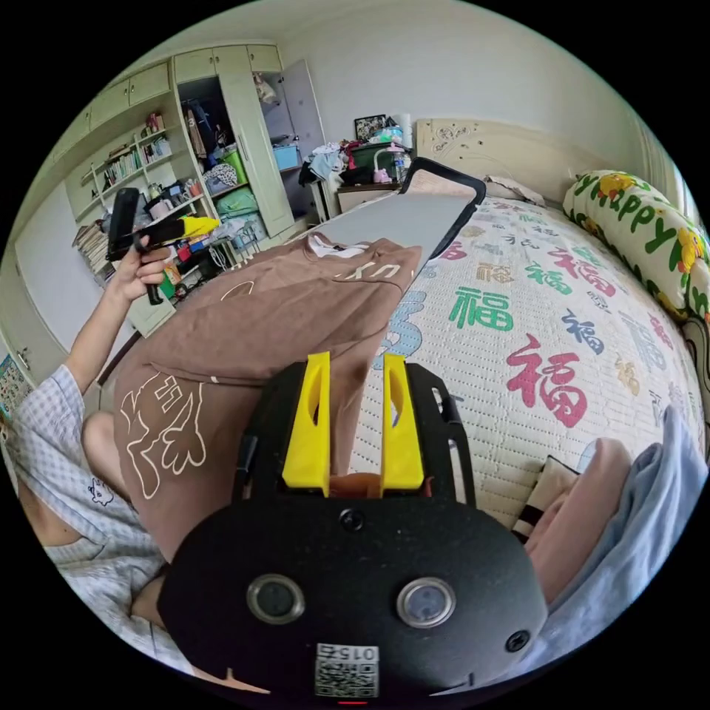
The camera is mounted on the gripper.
[request] Please compare point [532, 286] and point [308, 246] and say which is nearer to the camera.
[reply] Point [532, 286].
[request] What's the 3D distance point [200, 409] to point [396, 192]? A rough figure will do. Don't use digits.
[reply] One hundred sixty-four centimetres.
[request] How far do you reckon point [250, 334] is from point [532, 286]? A rough figure will do. Don't use digits.
[reply] Fifty-two centimetres.
